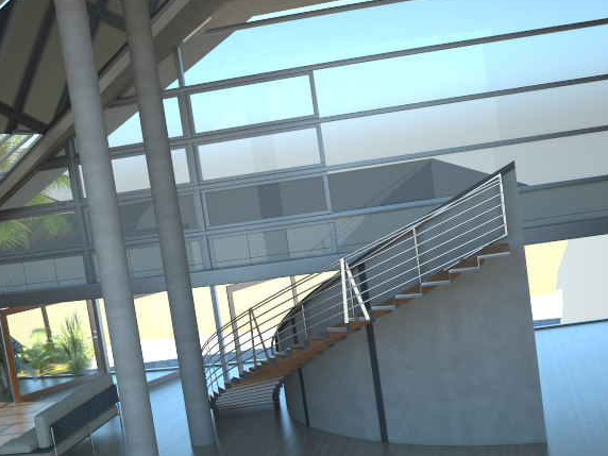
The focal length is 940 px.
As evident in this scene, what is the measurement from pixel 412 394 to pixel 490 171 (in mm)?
6047

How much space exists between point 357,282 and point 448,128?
5.39m

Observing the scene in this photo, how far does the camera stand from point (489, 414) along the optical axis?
40.4 ft

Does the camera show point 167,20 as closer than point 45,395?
Yes

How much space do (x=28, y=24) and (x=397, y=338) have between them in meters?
6.47

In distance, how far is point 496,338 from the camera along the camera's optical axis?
40.0ft

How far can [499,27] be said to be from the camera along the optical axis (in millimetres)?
17274

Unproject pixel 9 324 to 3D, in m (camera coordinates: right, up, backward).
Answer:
(-6.06, -1.98, -19.04)

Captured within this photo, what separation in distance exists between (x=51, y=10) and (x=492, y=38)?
8.17m

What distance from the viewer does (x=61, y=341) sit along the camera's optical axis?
65.5 feet

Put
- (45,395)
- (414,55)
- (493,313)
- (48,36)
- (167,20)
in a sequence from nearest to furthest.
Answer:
1. (493,313)
2. (48,36)
3. (167,20)
4. (414,55)
5. (45,395)

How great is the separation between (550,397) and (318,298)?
3.88m

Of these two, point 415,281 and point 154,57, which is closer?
point 415,281

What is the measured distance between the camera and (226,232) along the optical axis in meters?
17.9

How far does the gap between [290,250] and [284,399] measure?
9.60 feet

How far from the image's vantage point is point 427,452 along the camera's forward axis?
12.4 meters

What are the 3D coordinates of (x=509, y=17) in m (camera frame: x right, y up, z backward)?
(3.67, 3.76, -17.27)

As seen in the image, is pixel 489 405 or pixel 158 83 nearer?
pixel 489 405

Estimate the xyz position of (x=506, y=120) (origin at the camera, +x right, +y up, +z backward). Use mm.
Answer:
(3652, 1931, -17343)

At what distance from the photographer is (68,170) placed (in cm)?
1859

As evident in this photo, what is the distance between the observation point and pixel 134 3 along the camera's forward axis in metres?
13.7

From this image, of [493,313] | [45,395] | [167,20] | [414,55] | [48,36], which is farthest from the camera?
[45,395]

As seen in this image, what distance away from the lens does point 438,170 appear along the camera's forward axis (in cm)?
1744
